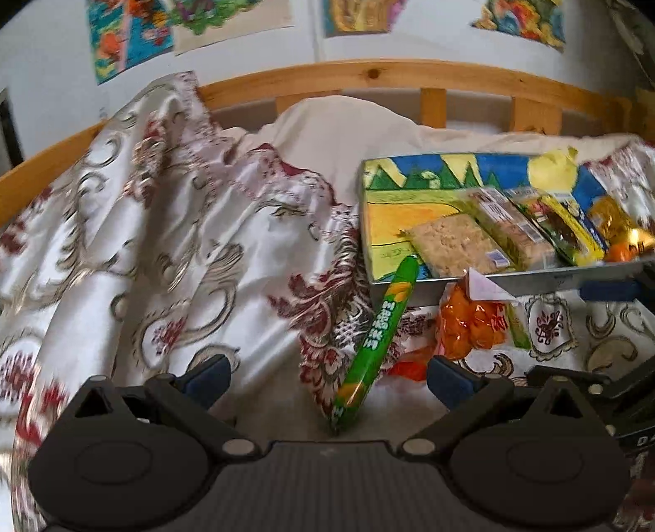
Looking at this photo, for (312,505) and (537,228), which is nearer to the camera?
(312,505)

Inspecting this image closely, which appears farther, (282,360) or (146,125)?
(146,125)

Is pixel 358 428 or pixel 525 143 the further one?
pixel 525 143

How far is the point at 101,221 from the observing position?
0.247 m

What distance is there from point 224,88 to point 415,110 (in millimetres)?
353

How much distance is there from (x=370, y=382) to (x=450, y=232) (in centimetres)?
18.5

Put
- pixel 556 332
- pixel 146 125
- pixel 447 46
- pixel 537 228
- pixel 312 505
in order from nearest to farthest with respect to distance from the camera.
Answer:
pixel 312 505
pixel 556 332
pixel 537 228
pixel 146 125
pixel 447 46

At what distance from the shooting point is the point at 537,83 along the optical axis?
40.7 cm

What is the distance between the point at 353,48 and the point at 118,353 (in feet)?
1.977

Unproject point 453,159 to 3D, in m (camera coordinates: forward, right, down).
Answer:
(0.411, 0.186, -0.161)

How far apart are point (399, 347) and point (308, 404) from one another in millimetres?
87

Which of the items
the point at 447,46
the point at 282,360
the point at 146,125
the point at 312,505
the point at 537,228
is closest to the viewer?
the point at 312,505

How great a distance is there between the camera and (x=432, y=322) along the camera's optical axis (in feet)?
0.803

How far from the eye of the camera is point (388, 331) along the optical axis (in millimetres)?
203

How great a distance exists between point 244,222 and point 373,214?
159mm

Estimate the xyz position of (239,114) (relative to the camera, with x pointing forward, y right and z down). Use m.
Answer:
(0.520, -0.168, -0.292)

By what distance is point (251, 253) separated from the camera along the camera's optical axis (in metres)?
0.263

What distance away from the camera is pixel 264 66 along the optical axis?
20.10 inches

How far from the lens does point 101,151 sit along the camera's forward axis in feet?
0.927

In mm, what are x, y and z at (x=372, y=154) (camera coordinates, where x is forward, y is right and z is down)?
(443, 67, -169)

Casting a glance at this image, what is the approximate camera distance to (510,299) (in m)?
0.193

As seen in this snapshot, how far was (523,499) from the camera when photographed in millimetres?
34

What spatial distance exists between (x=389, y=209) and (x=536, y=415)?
0.341 metres
